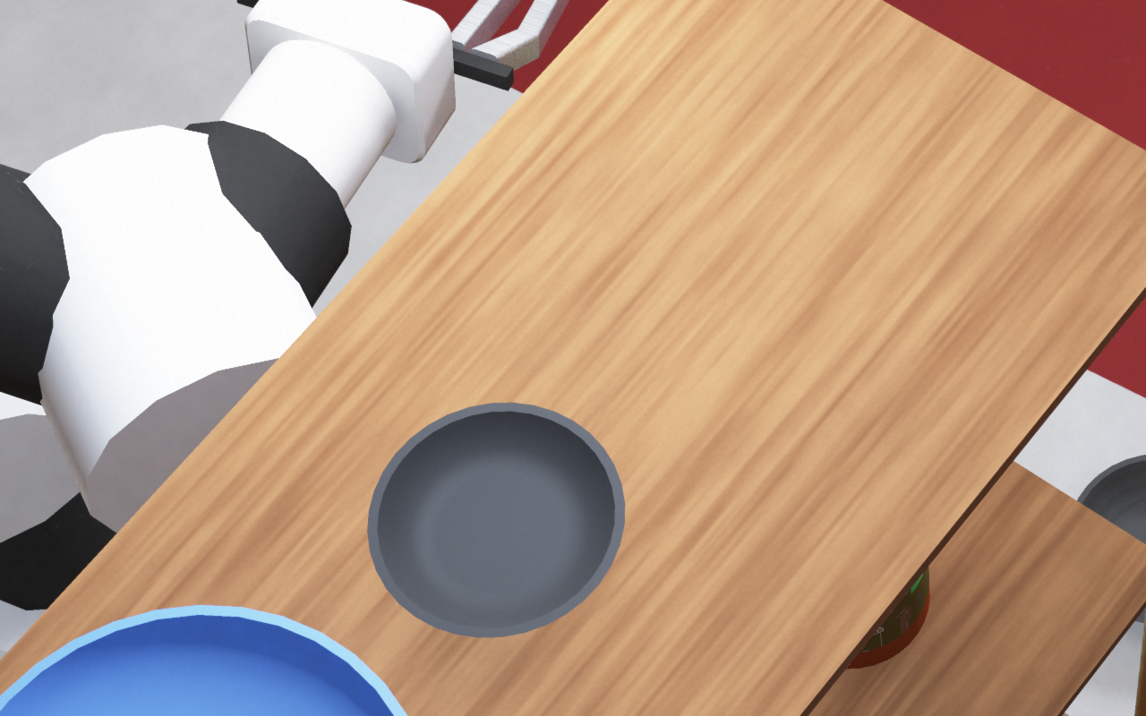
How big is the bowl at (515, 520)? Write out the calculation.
True span ~ 7.5 cm
Edge pixels: (368, 520), (624, 520)
Span in pixels = 624 - 368 = 256 px
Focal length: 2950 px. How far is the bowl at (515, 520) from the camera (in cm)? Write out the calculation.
Distance = focal length * true span / span in pixels = 2950 * 7.5 / 256 = 86.4 cm
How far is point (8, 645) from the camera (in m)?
1.441
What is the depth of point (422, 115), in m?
1.107
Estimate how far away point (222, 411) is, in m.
0.998
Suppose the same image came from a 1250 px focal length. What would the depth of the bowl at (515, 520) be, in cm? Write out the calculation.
Distance = focal length * true span / span in pixels = 1250 * 7.5 / 256 = 36.6 cm
